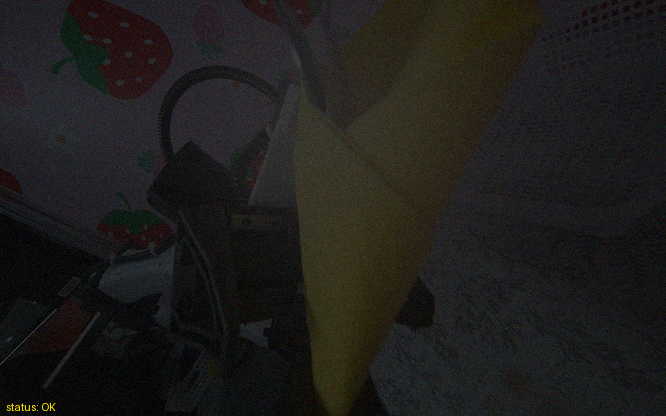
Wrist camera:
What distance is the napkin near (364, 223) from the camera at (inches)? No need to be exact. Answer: 2
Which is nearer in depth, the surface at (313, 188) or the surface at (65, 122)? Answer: surface at (313, 188)
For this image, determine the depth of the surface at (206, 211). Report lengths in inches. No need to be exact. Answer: 5
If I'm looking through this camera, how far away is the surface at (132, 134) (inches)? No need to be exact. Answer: 21
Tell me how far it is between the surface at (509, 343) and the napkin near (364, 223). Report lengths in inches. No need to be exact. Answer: 13
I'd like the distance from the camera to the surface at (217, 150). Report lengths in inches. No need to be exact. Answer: 23
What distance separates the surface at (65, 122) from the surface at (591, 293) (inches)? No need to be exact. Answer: 36
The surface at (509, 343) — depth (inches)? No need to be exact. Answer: 11
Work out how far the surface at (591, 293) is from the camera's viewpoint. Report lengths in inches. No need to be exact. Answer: 10
